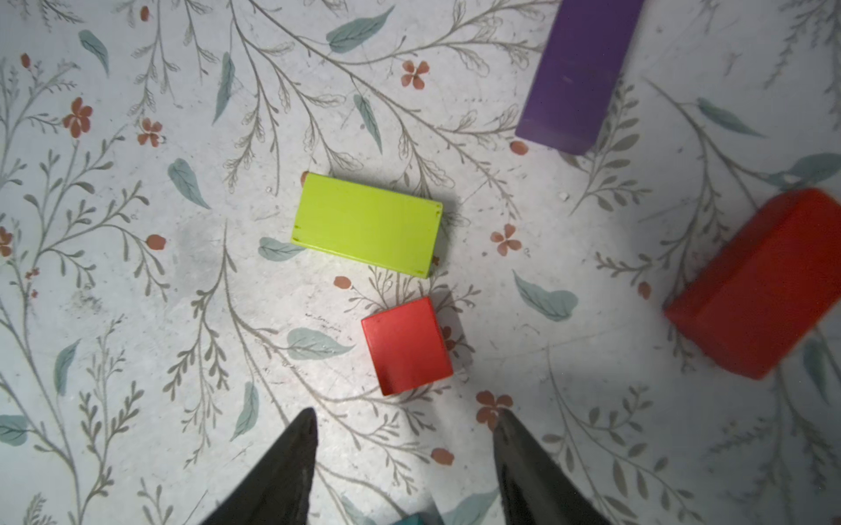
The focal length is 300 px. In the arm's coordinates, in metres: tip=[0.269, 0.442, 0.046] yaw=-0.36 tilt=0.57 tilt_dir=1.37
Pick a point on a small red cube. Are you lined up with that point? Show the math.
Small red cube: pixel (408, 346)
Going straight down, the gripper lands at: (417, 389)
Gap right in the image ≈ -0.003 m
Gap up in the image ≈ 0.020 m
Image right, in the arm's axes = (cos(yaw), sin(yaw)) = (cos(-0.36), sin(-0.36)) = (0.936, -0.352)
Image up, in the arm's axes = (-sin(yaw), cos(yaw)) = (0.352, 0.936)
Move = gap right × image right + gap up × image up = -0.003 × (0.936, -0.352) + 0.020 × (0.352, 0.936) = (0.004, 0.020) m
Goal = tip + move = (0.269, 0.442) + (0.004, 0.020) = (0.273, 0.462) m
Length of the move = √(0.004² + 0.020²) = 0.02040 m
Lined up (within 0.02 m)? 0.02040 ≥ 0.02, so no
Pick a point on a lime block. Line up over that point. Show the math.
Lime block: pixel (366, 224)
Going straight down, the gripper lands at: (417, 389)
Gap right in the image ≈ -0.020 m
Gap up in the image ≈ 0.065 m
Image right, in the arm's axes = (cos(yaw), sin(yaw)) = (cos(-0.36), sin(-0.36)) = (0.936, -0.352)
Image up, in the arm's axes = (-sin(yaw), cos(yaw)) = (0.352, 0.936)
Move = gap right × image right + gap up × image up = -0.020 × (0.936, -0.352) + 0.065 × (0.352, 0.936) = (0.004, 0.068) m
Goal = tip + move = (0.269, 0.442) + (0.004, 0.068) = (0.273, 0.510) m
Length of the move = √(0.004² + 0.068²) = 0.068 m
Lined up before moving (within 0.02 m)? 0.068 ≥ 0.02, so no
